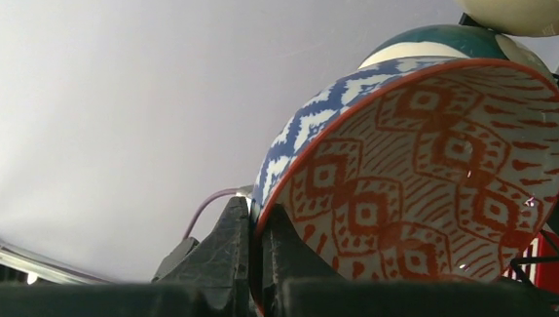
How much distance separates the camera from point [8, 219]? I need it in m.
0.867 m
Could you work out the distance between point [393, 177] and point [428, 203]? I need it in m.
0.020 m
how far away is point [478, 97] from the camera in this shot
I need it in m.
0.149 m
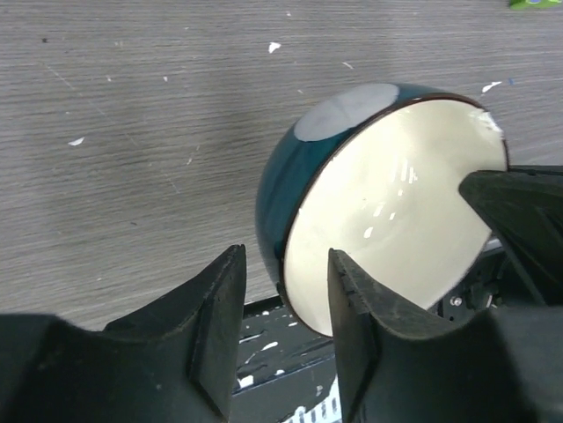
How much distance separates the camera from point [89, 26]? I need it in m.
0.234 m
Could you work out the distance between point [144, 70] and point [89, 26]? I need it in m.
0.039 m
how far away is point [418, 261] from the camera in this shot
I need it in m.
0.190 m
